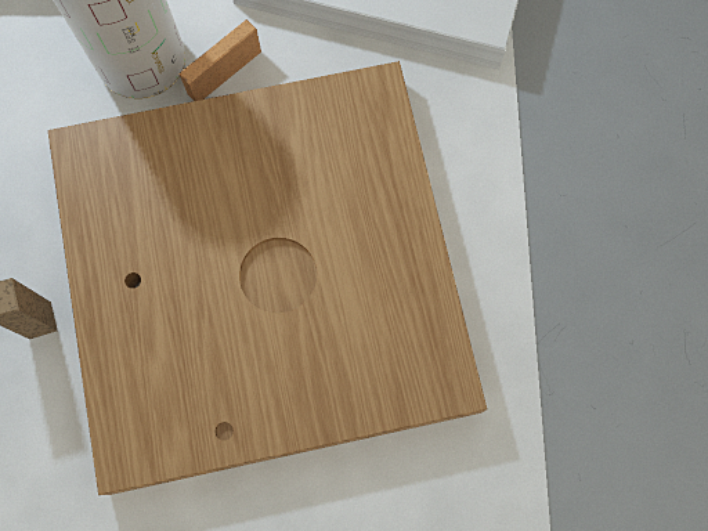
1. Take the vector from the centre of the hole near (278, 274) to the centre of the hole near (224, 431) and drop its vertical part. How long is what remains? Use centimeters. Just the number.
8.7
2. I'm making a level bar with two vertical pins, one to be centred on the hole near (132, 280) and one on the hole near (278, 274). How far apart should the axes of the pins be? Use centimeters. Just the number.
7.8
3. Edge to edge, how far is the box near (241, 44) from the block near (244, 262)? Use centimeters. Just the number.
0.8
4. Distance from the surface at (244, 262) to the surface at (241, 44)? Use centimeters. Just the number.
12.7
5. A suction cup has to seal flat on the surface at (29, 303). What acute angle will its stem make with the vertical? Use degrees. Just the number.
90
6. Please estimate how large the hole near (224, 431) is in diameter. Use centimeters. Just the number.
0.9
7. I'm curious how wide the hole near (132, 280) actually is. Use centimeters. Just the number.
0.9
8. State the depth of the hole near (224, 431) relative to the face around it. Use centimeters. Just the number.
0.4
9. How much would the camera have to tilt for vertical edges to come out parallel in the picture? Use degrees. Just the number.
76
